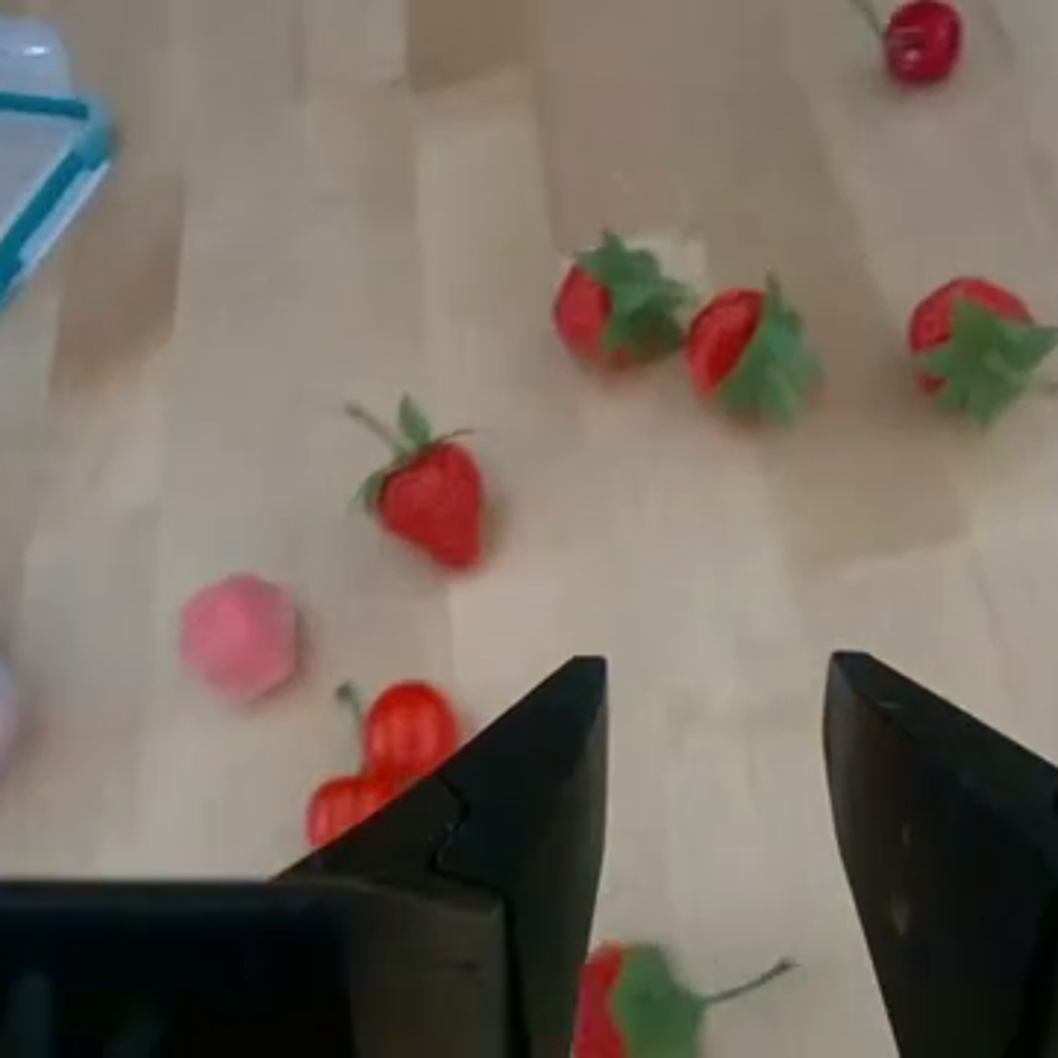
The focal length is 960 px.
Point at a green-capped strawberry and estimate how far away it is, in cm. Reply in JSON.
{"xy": [624, 304], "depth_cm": 26.7}
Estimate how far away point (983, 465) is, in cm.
25.5
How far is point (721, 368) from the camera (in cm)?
25.7
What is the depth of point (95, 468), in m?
0.313
